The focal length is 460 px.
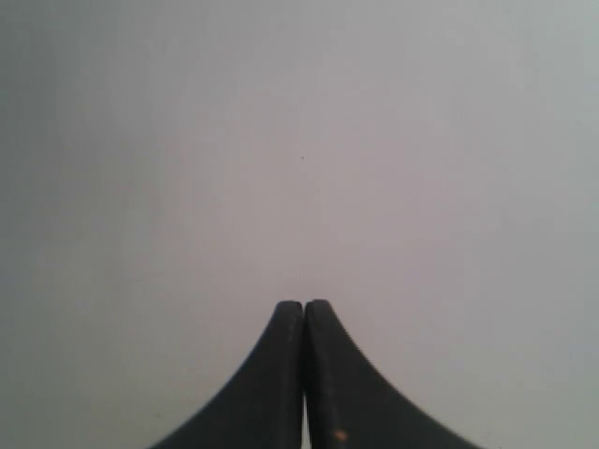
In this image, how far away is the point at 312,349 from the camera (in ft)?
0.310

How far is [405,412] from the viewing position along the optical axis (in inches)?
2.74

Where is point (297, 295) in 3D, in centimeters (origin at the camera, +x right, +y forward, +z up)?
(-0.1, 31.3, -6.0)

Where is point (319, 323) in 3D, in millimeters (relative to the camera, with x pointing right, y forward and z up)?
(5, 102, -26)

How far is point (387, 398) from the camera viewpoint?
7.4 cm

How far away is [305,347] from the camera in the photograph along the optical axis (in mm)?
99

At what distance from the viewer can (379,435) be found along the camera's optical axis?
0.206 feet

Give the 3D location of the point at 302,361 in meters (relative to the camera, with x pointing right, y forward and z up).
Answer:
(0.001, 0.099, -0.033)

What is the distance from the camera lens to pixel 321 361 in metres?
0.087

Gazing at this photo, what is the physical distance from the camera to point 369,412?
0.069 metres

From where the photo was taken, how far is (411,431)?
6.3 centimetres

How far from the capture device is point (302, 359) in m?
0.099
